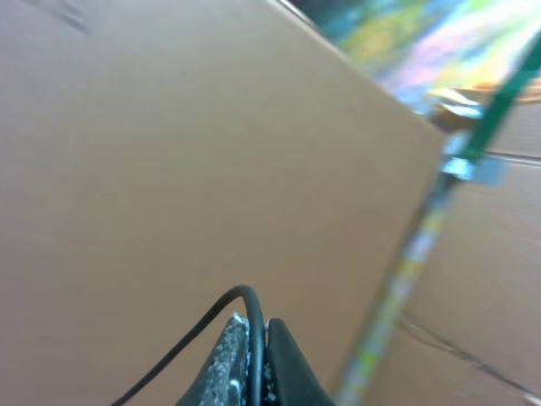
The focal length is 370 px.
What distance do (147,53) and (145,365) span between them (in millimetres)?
353

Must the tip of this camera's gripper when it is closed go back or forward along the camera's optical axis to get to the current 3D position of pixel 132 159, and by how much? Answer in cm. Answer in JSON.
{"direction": "forward", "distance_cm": 28.1}

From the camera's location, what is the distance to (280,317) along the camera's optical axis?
1.684ft

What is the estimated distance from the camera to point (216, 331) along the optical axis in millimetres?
467

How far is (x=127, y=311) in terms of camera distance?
1.338 feet

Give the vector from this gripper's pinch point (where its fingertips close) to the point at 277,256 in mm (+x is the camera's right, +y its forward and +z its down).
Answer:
(12, 393, 37)

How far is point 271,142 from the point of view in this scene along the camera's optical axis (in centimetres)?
44.7

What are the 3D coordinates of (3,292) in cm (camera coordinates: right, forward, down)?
(-25.8, 34.7, 8.7)

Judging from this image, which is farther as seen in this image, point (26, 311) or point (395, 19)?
point (395, 19)

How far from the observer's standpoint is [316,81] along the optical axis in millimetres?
458

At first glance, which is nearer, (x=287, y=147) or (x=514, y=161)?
(x=287, y=147)

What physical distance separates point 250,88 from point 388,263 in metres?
0.361

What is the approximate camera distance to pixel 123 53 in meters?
0.351

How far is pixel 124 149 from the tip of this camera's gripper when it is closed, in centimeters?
32.5

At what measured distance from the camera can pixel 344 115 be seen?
489 millimetres

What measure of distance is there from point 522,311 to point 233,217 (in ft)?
1.369

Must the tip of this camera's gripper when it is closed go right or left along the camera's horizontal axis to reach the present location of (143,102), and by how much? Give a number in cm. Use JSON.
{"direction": "left", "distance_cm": 12.7}

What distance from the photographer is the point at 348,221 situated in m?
0.536

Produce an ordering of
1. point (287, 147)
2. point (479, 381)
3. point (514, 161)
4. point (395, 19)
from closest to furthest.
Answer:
point (287, 147) < point (479, 381) < point (514, 161) < point (395, 19)

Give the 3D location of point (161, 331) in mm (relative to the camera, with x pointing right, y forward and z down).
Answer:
(-130, 433, 152)

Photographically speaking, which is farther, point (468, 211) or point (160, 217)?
point (468, 211)

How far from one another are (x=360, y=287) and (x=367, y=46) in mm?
783

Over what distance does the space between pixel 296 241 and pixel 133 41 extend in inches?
12.10

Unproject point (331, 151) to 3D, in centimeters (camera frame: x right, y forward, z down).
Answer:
(8.2, 49.4, -6.9)

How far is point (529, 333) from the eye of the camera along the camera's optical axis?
491mm

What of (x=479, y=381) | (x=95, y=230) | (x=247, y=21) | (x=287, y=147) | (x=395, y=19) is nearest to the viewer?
(x=95, y=230)

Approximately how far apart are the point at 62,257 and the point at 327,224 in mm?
329
